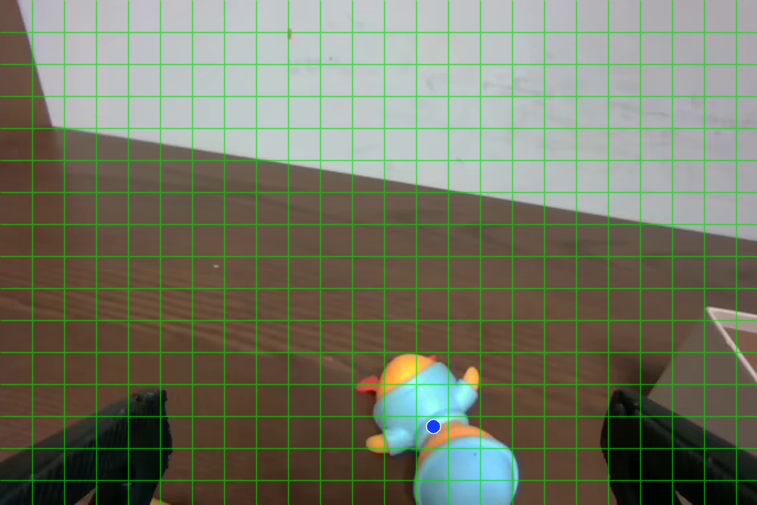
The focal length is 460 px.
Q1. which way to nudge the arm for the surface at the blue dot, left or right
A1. right

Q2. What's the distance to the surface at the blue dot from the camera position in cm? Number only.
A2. 25.1

